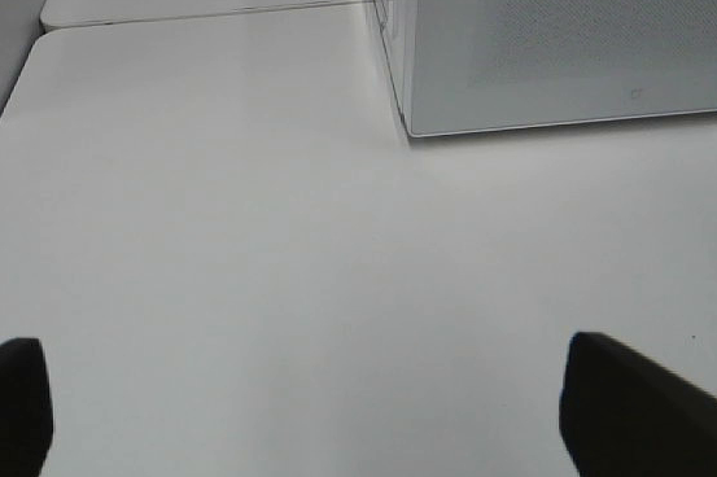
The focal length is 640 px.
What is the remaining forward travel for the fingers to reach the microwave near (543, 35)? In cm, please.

Approximately 36.4 centimeters

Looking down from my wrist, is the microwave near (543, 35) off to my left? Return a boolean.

False

